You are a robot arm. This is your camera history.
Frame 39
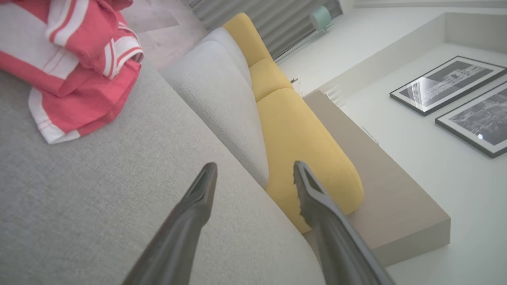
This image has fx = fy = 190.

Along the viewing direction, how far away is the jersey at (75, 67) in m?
0.17 m.
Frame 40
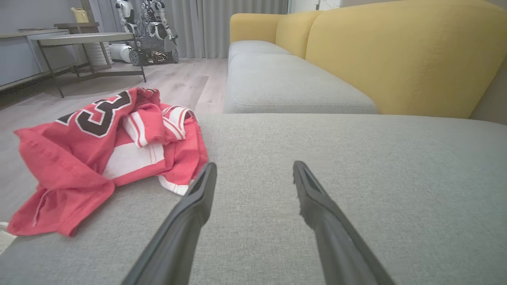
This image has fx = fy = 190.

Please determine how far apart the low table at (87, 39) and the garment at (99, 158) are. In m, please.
1.92 m.
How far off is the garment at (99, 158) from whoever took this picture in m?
0.24 m.
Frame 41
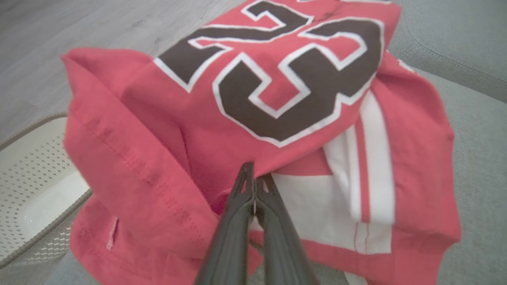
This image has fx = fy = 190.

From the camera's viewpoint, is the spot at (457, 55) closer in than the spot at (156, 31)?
Yes.
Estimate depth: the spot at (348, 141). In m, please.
0.09 m.
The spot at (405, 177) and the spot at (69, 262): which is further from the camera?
The spot at (69, 262).
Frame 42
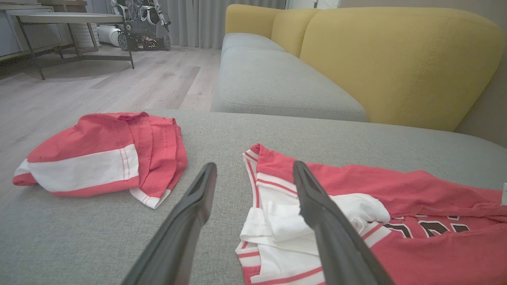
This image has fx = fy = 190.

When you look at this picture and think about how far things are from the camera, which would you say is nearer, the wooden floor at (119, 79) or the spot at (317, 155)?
The spot at (317, 155).
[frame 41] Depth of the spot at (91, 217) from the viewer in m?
0.13 m.
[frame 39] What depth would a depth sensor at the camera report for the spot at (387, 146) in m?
1.37 m.
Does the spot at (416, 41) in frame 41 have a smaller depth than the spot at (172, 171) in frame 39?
No.
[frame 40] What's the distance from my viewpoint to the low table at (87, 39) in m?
1.49 m.
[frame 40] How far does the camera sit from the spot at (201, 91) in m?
1.83 m.
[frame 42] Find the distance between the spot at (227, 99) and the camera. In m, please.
0.64 m.
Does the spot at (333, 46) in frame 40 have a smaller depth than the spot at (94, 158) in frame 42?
No.
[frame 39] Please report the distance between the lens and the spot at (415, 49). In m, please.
1.77 m.
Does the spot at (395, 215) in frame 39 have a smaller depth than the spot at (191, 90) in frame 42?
Yes.
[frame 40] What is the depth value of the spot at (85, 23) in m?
2.12 m.
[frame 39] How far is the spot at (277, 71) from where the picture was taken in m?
2.03 m.
